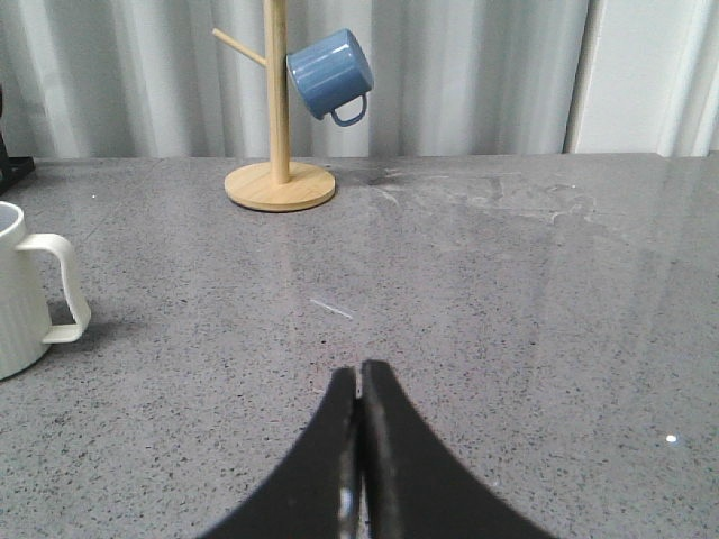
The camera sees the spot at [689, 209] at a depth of 59 centimeters.
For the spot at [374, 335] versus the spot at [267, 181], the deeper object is the spot at [267, 181].
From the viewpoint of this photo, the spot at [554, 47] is 70 centimeters away.
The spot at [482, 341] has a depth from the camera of 38 centimeters.
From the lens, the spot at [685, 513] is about 26 centimeters away.
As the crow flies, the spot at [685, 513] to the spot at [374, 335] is 20 centimeters.
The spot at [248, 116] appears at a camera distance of 73 centimeters.
